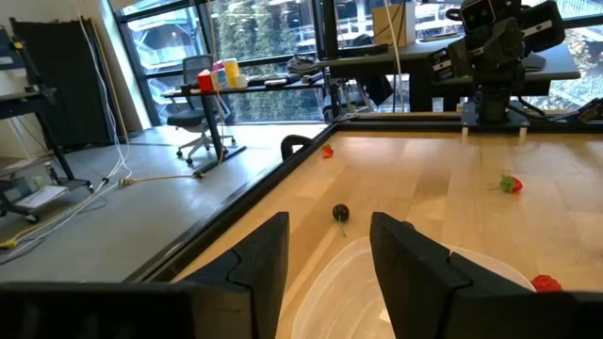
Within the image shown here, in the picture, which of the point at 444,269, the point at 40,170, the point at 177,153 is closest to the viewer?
the point at 444,269

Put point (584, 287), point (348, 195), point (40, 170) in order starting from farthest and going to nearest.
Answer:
point (40, 170)
point (348, 195)
point (584, 287)

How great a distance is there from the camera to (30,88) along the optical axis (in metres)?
2.15

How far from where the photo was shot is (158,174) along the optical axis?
275.9 centimetres

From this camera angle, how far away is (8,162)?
9.285 ft

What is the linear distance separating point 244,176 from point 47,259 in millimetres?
1357

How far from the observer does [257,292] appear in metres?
0.06

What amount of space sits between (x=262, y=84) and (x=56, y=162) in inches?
87.44

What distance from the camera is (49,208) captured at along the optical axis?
2419 mm

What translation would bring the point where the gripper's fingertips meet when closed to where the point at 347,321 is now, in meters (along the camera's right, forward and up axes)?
(0.030, 0.172, -0.119)

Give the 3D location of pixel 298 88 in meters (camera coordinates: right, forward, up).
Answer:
(-0.037, 1.951, 0.539)

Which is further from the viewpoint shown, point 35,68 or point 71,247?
point 35,68

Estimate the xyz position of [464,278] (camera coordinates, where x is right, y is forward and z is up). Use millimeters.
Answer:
(33, 61, -22)

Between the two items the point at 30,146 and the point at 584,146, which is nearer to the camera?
the point at 584,146

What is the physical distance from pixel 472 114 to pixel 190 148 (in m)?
3.03

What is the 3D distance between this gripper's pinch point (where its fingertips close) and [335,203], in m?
0.37

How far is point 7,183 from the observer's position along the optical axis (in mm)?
2278

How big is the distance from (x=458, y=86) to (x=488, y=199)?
2.066 feet

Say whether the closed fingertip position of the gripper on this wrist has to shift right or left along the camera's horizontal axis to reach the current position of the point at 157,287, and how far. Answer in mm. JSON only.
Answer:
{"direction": "left", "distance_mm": 27}

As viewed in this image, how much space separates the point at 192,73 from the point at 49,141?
135.3 cm

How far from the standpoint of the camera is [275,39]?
3.09 meters

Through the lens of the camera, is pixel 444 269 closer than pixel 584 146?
Yes

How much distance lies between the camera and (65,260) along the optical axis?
1747 mm

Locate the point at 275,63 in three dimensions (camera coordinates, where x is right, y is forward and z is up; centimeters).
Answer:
(-29.6, 318.3, 113.7)

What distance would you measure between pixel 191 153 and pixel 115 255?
144.7 cm

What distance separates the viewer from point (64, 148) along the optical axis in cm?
338.9

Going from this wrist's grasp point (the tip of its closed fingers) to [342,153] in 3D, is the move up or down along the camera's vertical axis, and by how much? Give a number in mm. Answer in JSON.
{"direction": "up", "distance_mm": 61}
